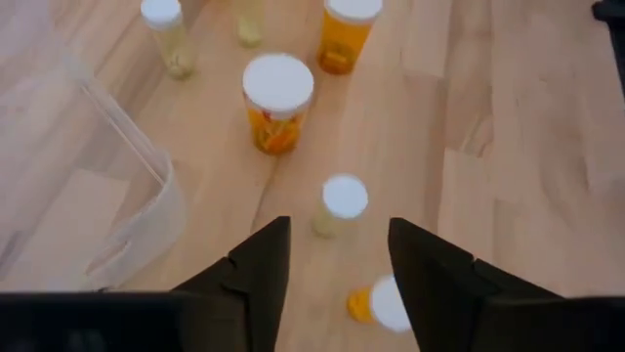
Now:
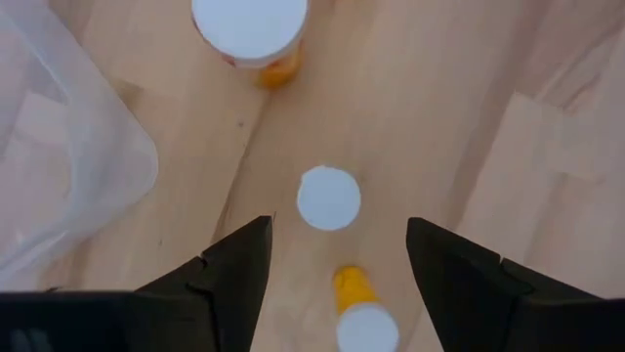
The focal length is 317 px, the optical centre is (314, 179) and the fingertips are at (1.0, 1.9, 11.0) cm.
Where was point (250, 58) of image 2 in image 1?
[280, 111]
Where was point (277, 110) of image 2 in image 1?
[283, 170]
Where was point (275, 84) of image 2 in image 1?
[281, 152]
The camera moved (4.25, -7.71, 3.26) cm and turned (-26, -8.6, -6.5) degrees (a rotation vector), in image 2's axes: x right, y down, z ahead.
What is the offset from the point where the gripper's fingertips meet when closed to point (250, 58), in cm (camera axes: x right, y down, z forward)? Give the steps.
In image 1: (280, 111)
Lens distortion: small
With the camera's turn undone = (280, 111) rotated by (26, 8.6, 6.5) degrees = (346, -71)
Parallax in y = -71 − 58 = -129 px
Pixels from centre = -71 − 179 = -250 px
Depth = (focal length × move down − pixels from centre × move ahead) ÷ parallax = (317 × (-7.71) − (-250) × 3.26) ÷ (-129) = (-2444.07 − (-815)) ÷ (-129) = -1629.07 ÷ (-129) = 12.6 cm
Right of the camera = (x − centre x) × depth ÷ focal length = (250 − 314) × 12.6 ÷ 317 = -2.5 cm
Down from the camera = (y − centre y) × depth ÷ focal length = (58 − 179) × 12.6 ÷ 317 = -4.8 cm
Offset = (right, down, depth) − fingertips = (-2.5, -4.8, 12.6) − (1.0, 1.9, 11.0) = (-3.5, -6.7, 1.6) cm
Between the fingers? no
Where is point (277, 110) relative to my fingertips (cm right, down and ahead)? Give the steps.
In image 1: (283, 170)
Lens distortion: small
With the camera's turn undone = (283, 170) rotated by (26, 8.6, 6.5) degrees = (341, 12)
Parallax in y = 12 − 110 = -98 px
Pixels from centre = 12 − 179 = -167 px
Depth = (focal length × move down − pixels from centre × move ahead) ÷ parallax = (317 × (-7.71) − (-167) × 3.26) ÷ (-98) = (-2444.07 − (-544.42)) ÷ (-98) = -1899.65 ÷ (-98) = 19.4 cm
Right of the camera = (x − centre x) × depth ÷ focal length = (277 − 314) × 19.4 ÷ 317 = -2.3 cm
Down from the camera = (y − centre y) × depth ÷ focal length = (110 − 179) × 19.4 ÷ 317 = -4.2 cm
Offset = (right, down, depth) − fingertips = (-2.3, -4.2, 19.4) − (1.0, 1.9, 11.0) = (-3.3, -6.1, 8.4) cm
Between the fingers? no
